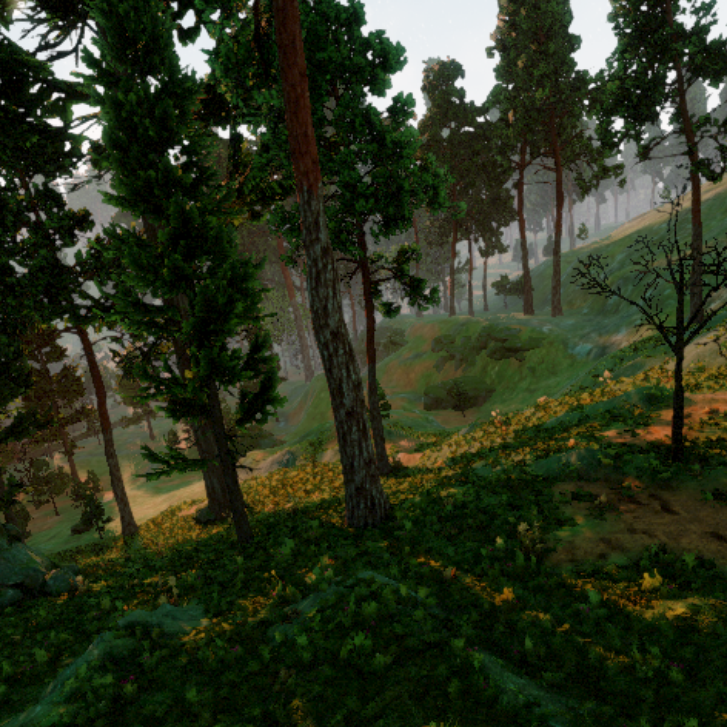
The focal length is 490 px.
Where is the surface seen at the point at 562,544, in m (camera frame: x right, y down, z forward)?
(4.08, 3.74, 9.93)

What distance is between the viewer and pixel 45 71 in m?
22.9

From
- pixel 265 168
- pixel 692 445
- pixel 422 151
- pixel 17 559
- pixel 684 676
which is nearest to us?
pixel 684 676

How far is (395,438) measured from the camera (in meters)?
35.2

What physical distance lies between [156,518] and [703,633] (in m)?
34.5

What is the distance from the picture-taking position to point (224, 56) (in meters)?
14.4

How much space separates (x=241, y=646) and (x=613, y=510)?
8.40 metres

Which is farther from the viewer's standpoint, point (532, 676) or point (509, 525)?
point (509, 525)

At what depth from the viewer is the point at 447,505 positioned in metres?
12.6

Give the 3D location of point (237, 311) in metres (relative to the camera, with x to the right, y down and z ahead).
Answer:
(-3.34, -1.31, 13.14)

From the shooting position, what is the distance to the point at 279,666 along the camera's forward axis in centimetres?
631

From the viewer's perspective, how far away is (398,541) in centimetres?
1166

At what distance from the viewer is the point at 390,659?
5.44 m

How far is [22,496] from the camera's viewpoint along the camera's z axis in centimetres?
5543

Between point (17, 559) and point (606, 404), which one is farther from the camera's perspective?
point (606, 404)

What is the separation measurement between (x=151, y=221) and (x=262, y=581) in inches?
398

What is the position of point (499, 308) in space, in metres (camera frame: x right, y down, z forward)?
(21.48, -8.25, 79.23)

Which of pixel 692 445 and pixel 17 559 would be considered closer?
pixel 692 445

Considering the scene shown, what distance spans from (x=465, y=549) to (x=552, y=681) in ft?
15.8

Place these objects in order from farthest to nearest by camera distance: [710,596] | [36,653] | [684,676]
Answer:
[36,653] > [710,596] > [684,676]

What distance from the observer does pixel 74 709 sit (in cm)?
598

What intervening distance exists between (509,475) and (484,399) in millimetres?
36951

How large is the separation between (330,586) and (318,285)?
7.27 m
